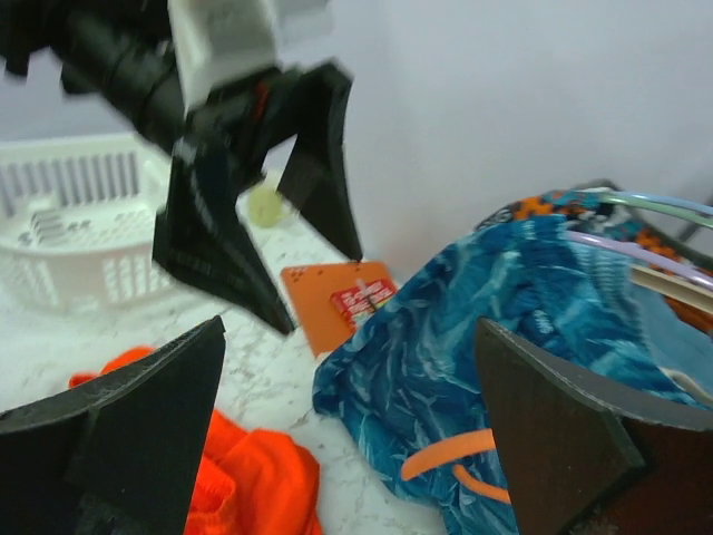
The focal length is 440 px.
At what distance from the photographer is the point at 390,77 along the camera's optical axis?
0.803 m

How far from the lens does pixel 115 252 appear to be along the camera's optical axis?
630mm

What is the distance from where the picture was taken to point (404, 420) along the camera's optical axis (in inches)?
20.72

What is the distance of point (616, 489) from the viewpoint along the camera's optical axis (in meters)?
0.069

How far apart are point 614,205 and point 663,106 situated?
0.242 meters

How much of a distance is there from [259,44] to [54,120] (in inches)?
30.68

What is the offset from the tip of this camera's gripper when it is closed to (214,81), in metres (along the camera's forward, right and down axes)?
(0.052, -0.063, -0.108)

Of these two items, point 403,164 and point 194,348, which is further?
point 403,164

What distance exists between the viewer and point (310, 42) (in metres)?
0.881

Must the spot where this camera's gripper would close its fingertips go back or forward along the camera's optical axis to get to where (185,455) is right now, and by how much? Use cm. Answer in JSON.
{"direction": "back", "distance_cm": 3.6}

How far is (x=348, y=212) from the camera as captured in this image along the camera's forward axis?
0.290 meters

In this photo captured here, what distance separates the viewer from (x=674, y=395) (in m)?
0.317

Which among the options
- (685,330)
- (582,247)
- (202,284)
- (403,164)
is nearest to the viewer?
(202,284)

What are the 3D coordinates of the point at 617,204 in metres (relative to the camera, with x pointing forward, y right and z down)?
(0.445, 0.271, -0.066)

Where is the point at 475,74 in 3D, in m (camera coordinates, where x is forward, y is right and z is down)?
(0.703, 0.196, -0.316)

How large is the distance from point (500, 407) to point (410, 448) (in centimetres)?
47.5

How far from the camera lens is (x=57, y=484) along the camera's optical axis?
6.5 cm

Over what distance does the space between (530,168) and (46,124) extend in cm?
85.2

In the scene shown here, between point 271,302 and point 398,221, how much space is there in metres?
0.705

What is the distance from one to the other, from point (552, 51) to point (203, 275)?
613mm

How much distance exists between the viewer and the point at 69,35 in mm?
230

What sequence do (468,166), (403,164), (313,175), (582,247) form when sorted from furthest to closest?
(403,164) > (468,166) > (582,247) > (313,175)

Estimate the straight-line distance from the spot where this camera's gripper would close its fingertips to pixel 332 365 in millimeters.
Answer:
449

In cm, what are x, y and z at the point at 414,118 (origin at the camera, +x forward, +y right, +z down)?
(80.5, 11.2, -27.8)

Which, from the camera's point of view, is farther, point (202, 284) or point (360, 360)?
point (360, 360)

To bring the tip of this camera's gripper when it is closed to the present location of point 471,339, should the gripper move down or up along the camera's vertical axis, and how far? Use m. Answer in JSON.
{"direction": "down", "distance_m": 0.046}

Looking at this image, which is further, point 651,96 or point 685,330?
point 651,96
